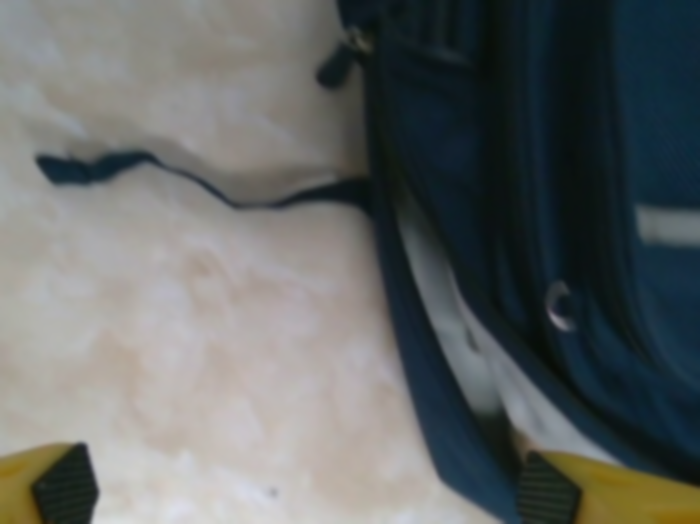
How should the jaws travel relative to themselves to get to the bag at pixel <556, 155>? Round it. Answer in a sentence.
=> Move the gripper 8 cm right, 3 cm up and 10 cm forward.
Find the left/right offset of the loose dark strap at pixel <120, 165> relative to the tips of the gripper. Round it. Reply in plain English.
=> 8 cm left to line up with the loose dark strap at pixel <120, 165>.
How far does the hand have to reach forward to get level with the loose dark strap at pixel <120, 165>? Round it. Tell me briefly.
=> 16 cm forward.
